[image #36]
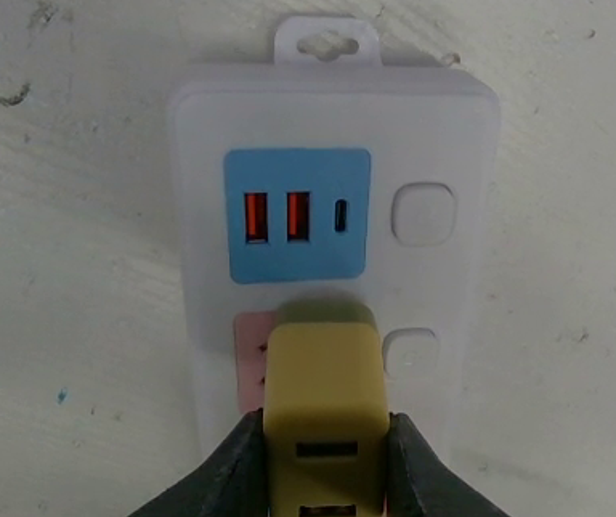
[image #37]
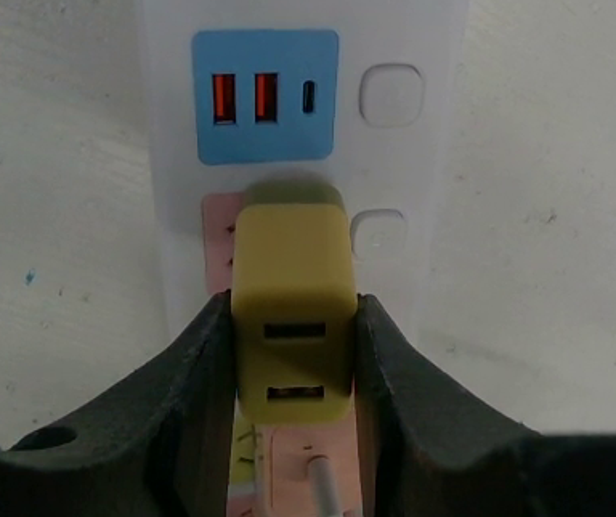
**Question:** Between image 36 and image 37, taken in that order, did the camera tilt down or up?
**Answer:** down

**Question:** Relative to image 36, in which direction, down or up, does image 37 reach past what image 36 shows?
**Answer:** down

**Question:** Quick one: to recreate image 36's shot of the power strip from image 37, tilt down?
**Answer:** no

